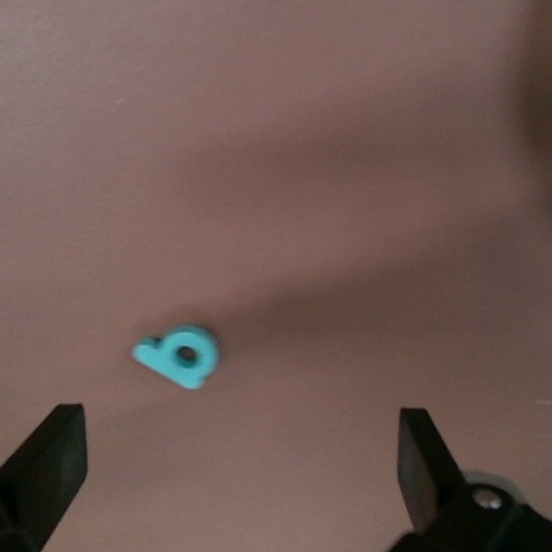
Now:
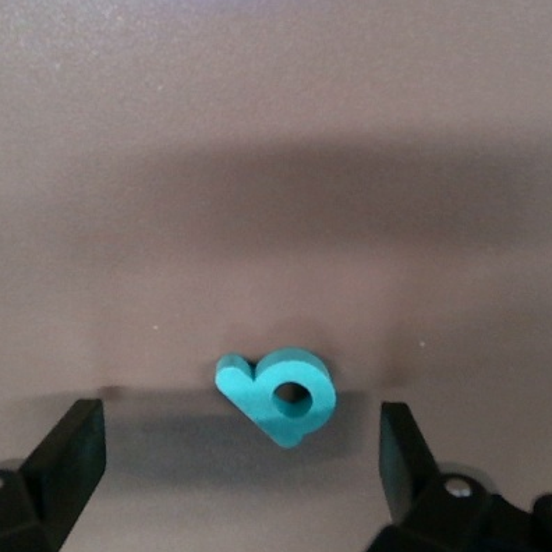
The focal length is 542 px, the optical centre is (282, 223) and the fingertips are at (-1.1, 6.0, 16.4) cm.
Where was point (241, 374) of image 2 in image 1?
[150, 348]
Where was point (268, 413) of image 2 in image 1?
[171, 368]
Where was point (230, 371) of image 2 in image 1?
[142, 347]
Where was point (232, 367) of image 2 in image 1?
[143, 345]
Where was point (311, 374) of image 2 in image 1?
[194, 338]
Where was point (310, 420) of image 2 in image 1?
[201, 368]
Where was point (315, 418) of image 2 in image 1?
[205, 366]
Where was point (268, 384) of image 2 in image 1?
[168, 350]
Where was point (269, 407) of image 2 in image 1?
[171, 364]
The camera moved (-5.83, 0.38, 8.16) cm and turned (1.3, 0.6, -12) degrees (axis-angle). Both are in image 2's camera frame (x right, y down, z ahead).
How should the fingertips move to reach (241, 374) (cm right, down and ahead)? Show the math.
Match in image 1: (150, 348)
Lens distortion: small
Corrected for the turn = (150, 348) rotated by (-1.3, -0.6, 12) degrees = (119, 330)
Parallax in x = 119 - 241 = -122 px
Pixels from centre = 119 - 282 = -163 px
Depth = (focal length * move right - pixels from centre * move ahead) / parallax = (542 * (-5.83) - (-163) * 8.16) / (-122) = (-3159.86 - (-1330.08)) / (-122) = -1829.78 / (-122) = 15.0 cm
Right of the camera = (x - centre x) * depth / focal length = (241 - 282) * 15.0 / 542 = -1.1 cm
Down from the camera = (y - centre y) * depth / focal length = (374 - 223) * 15.0 / 542 = 4.2 cm
From the fingertips = (right, down, depth) - fingertips = (-1.1, 4.2, 15.0) - (-1.1, 6.0, 16.4) = (0.0, -1.8, -1.4) cm
Between the fingers? no
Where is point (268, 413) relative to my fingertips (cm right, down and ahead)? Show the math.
Match in image 1: (171, 368)
Lens distortion: small
Corrected for the turn = (171, 368) rotated by (-1.3, -0.6, 12) degrees = (135, 354)
Parallax in x = 135 - 268 = -133 px
Pixels from centre = 135 - 282 = -147 px
Depth = (focal length * move right - pixels from centre * move ahead) / parallax = (542 * (-5.83) - (-147) * 8.16) / (-133) = (-3159.86 - (-1199.52)) / (-133) = -1960.34 / (-133) = 14.7 cm
Right of the camera = (x - centre x) * depth / focal length = (268 - 282) * 14.7 / 542 = -0.4 cm
Down from the camera = (y - centre y) * depth / focal length = (413 - 223) * 14.7 / 542 = 5.2 cm
From the fingertips = (right, down, depth) - fingertips = (-0.4, 5.2, 14.7) - (-1.1, 6.0, 16.4) = (0.7, -0.8, -1.7) cm
Between the fingers? yes
